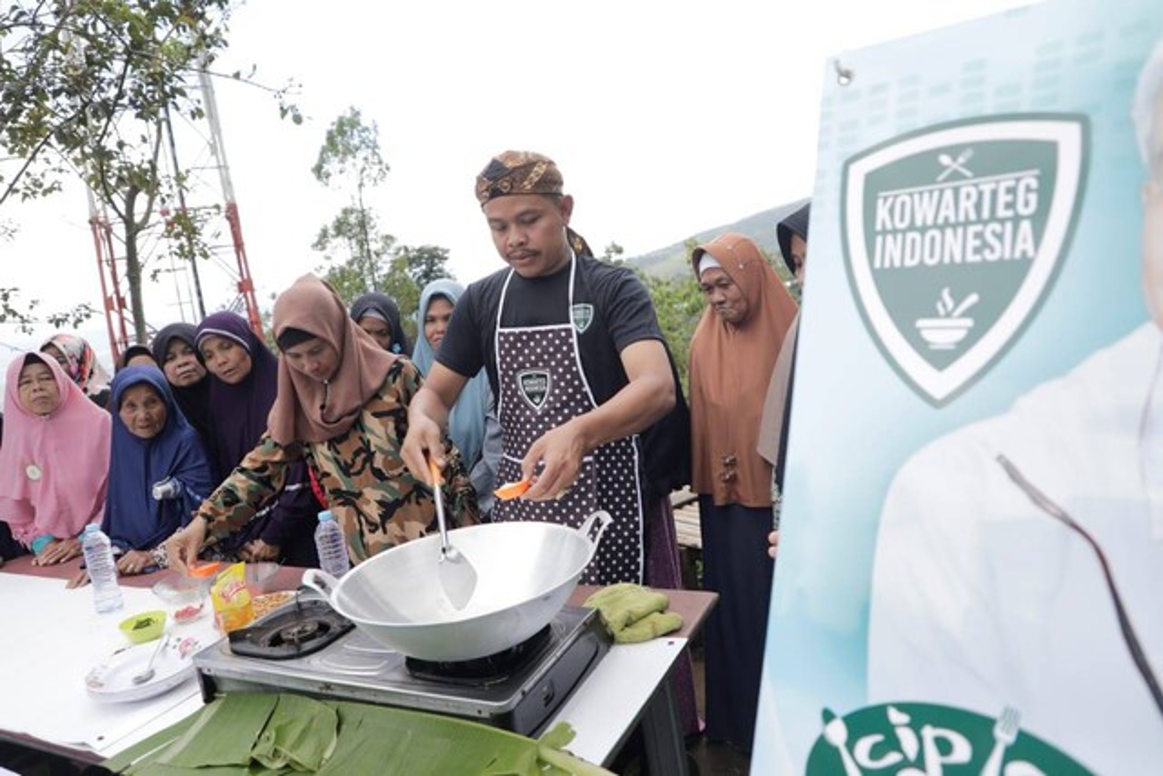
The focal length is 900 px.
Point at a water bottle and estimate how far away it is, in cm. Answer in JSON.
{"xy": [100, 569], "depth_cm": 224.3}
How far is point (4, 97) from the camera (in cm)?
274.0
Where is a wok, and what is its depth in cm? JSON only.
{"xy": [497, 596], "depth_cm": 153.0}
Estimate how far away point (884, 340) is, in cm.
108.2
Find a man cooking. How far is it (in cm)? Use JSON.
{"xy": [553, 366], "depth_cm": 212.2}
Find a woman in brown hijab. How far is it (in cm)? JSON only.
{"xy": [733, 471], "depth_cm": 245.4}
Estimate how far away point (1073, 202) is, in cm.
99.1
